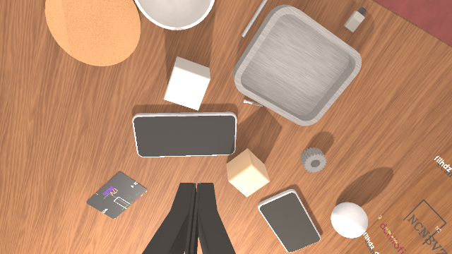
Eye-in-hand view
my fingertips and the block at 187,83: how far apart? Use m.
0.207

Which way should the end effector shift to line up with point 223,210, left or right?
right

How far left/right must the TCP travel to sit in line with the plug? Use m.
right by 0.174

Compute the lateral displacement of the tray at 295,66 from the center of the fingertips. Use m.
right by 0.109

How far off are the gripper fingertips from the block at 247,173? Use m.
0.262

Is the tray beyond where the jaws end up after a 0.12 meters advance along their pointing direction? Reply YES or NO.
YES

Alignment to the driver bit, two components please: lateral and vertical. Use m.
right by 0.053, up by 0.052

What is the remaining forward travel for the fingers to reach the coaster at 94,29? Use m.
0.236

